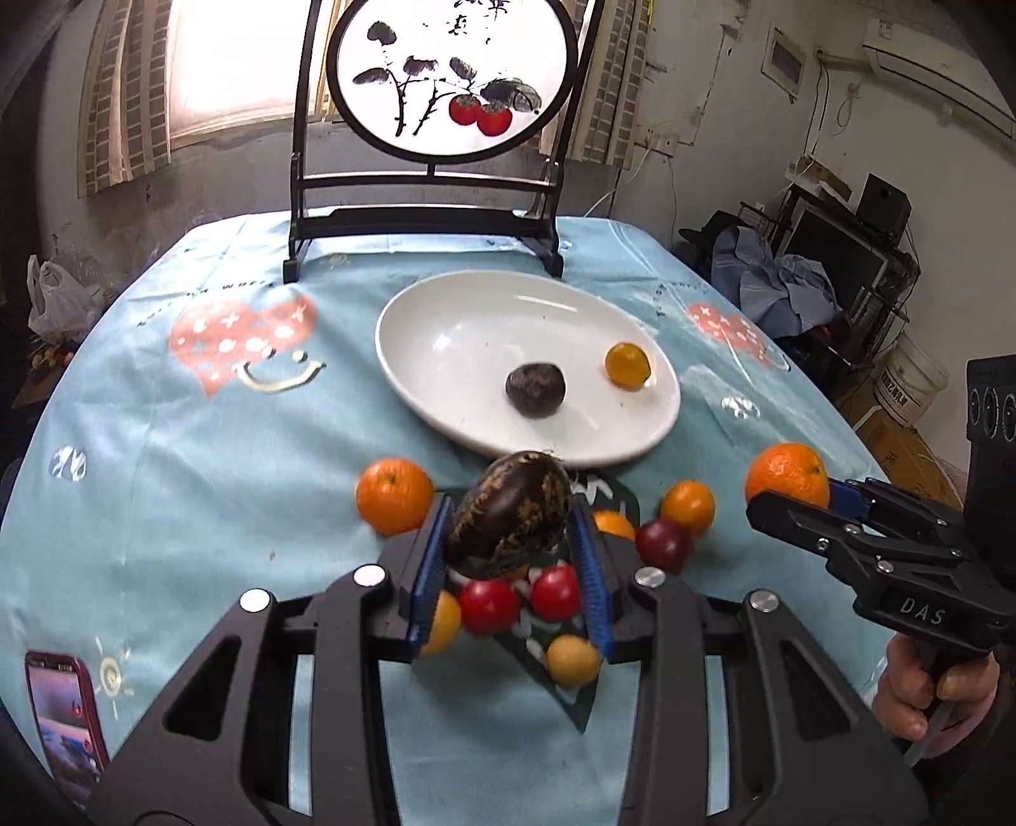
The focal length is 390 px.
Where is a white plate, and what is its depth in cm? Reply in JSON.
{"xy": [444, 305], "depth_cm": 36.2}
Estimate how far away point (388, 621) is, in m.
0.068
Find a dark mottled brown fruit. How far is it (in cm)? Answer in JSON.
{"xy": [508, 515], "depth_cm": 9.2}
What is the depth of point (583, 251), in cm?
58.9
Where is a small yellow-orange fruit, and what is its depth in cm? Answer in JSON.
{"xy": [628, 363], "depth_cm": 32.3}
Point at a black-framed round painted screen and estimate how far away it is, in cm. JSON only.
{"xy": [451, 76], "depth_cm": 34.2}
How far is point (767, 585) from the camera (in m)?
0.211
